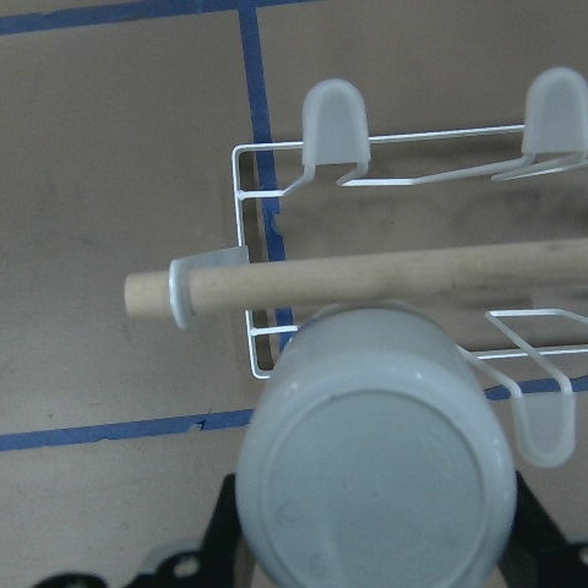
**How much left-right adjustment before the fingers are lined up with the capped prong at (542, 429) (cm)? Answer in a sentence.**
The horizontal offset in the image from the tool tip to the capped prong at (542, 429) is 5.6 cm right.

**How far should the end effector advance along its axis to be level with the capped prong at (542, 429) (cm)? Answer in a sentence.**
Only counting the approach direction, the capped prong at (542, 429) is forward of the fingertip plane by 2.3 cm.

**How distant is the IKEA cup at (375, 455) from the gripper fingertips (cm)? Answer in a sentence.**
The distance separating the IKEA cup at (375, 455) from the fingertips is 3.1 cm.

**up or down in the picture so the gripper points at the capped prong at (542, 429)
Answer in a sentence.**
For pointing at the capped prong at (542, 429), the required shift in the wrist image is up.

